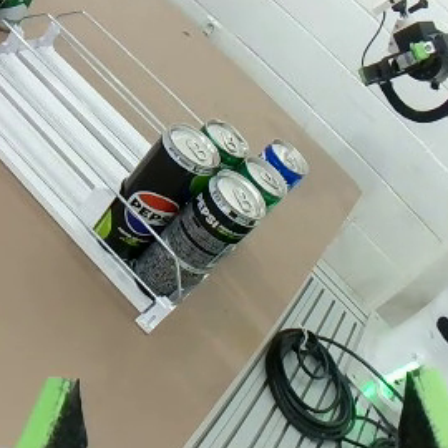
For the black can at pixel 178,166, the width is 5.0 cm.
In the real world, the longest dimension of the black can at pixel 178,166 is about 13.6 cm.
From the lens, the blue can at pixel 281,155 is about 62.0 cm away.
